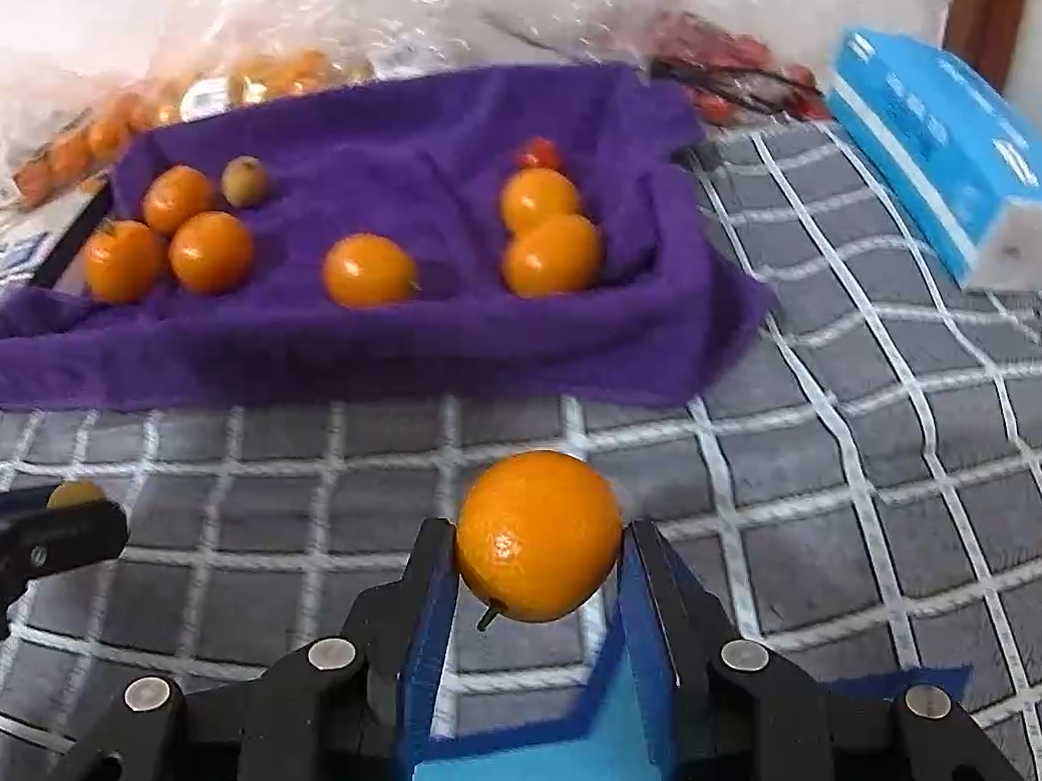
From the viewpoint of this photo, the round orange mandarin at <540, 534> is 11 cm away.
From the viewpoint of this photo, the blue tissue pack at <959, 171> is 21 cm away.
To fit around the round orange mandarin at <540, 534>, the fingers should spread 3 cm.
